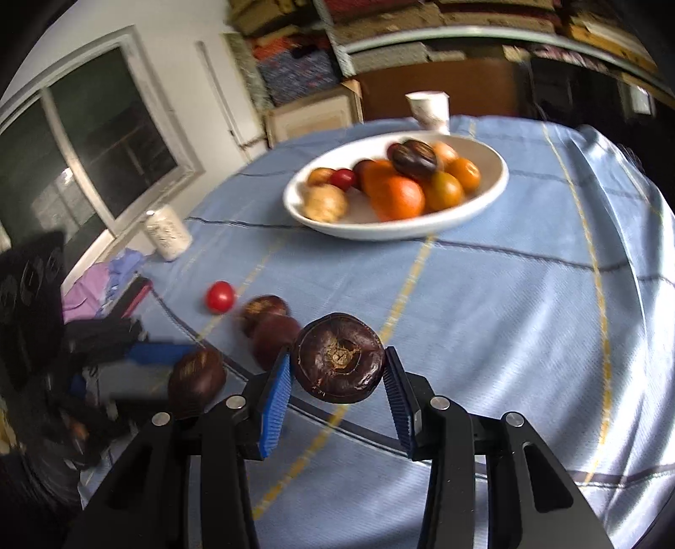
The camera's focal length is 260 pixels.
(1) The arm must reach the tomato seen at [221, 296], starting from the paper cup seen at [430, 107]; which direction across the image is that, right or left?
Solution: left
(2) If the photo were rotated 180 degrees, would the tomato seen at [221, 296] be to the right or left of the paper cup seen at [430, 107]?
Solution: right
